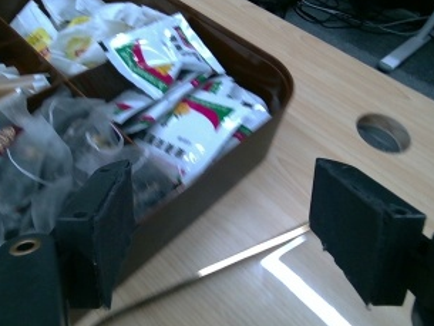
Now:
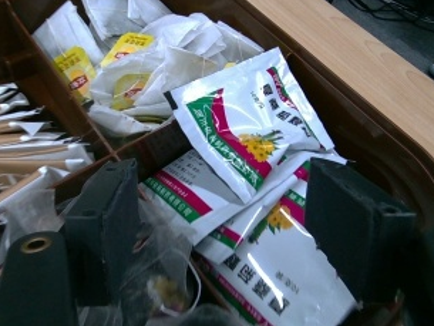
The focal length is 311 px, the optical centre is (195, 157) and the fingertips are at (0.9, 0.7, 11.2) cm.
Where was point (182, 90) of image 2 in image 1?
[111, 39]
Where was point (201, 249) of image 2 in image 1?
[126, 128]
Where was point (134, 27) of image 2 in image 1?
[81, 15]
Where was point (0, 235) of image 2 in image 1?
out of view
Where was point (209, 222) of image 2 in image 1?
[130, 113]
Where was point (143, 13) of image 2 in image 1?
[87, 6]
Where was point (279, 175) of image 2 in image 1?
[178, 83]
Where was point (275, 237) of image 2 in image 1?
[178, 120]
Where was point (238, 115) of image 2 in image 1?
[152, 54]
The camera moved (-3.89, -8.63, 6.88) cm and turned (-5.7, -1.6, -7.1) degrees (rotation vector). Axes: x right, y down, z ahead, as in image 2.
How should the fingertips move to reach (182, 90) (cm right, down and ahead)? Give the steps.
In image 1: (111, 39)
Lens distortion: small
With the camera's turn undone = (111, 39) rotated by (5.7, 1.6, 7.1) degrees = (134, -6)
Shift in y = -6 − 90 = -96 px
Pixels from centre = -6 − 157 = -163 px
Depth = (focal length × move down − pixels from centre × move ahead) / shift = (311 × (-8.63) − (-163) × 6.88) / (-96) = (-2683.93 − (-1121.44)) / (-96) = -1562.49 / (-96) = 16.3 cm
Right of the camera = (x − centre x) × depth / focal length = (182 − 195) × 16.3 / 311 = -0.7 cm
Down from the camera = (y − centre y) × depth / focal length = (90 − 157) × 16.3 / 311 = -3.5 cm
Offset = (right, down, depth) − fingertips = (-0.7, -3.5, 16.3) − (0.9, 0.7, 11.2) = (-1.6, -4.2, 5.1) cm
Between the fingers? no
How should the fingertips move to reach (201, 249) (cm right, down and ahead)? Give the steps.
In image 1: (126, 128)
Lens distortion: small
With the camera's turn undone = (126, 128) rotated by (5.7, 1.6, 7.1) degrees = (140, 89)
Shift in y = 89 − 249 = -160 px
Pixels from centre = 89 − 157 = -68 px
Depth = (focal length × move down − pixels from centre × move ahead) / shift = (311 × (-8.63) − (-68) × 6.88) / (-160) = (-2683.93 − (-467.84)) / (-160) = -2216.09 / (-160) = 13.9 cm
Right of the camera = (x − centre x) × depth / focal length = (201 − 195) × 13.9 / 311 = 0.3 cm
Down from the camera = (y − centre y) × depth / focal length = (249 − 157) × 13.9 / 311 = 4.1 cm
Offset = (right, down, depth) − fingertips = (0.3, 4.1, 13.9) − (0.9, 0.7, 11.2) = (-0.6, 3.4, 2.7) cm
Between the fingers? no
